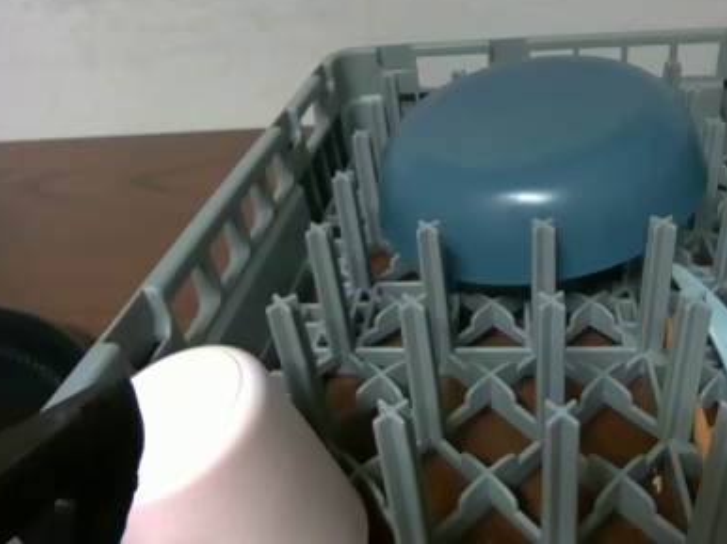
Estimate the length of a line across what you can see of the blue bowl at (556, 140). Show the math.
Physical size ~ 17.3 cm
Edges: (381, 203), (697, 139)
Size in the image = sqrt((697 - 381)**2 + (203 - 139)**2) = 322 px
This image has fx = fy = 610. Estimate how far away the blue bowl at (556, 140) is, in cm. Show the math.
Depth = focal length * physical size / size in the image = 610 * 17.3 / 322 = 32.8 cm
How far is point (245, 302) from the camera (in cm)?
30.9
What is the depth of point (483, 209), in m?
0.299
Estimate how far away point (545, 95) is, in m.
0.358
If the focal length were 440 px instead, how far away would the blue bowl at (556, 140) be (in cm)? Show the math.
Depth = focal length * physical size / size in the image = 440 * 17.3 / 322 = 23.6 cm
